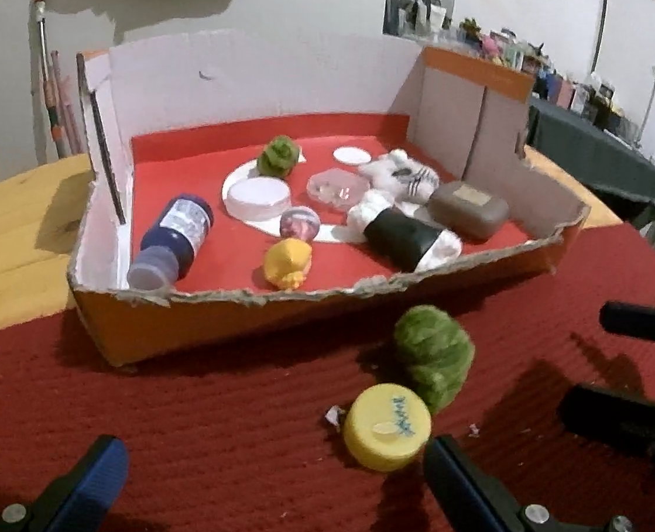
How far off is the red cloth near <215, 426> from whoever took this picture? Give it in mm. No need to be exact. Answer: 120 millimeters
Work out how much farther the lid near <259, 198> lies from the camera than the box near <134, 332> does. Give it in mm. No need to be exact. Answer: 103 millimeters
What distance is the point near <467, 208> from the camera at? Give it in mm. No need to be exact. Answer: 220 millimeters
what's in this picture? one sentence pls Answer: A shallow cardboard box with a red and white interior holds a small dark blue bottle and other little objects, while a yellow cap and a green leafy-looking ball sit on the red cloth in front of it.
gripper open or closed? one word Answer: Open
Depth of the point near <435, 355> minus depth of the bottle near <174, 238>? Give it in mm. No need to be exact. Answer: -23 millimeters
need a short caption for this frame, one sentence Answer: Assorted small items in a cut-down cardboard box on a red cloth, with gripper fingers in the foreground.
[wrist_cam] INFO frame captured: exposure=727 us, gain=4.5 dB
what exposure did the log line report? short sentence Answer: The logged exposure was 727 us.
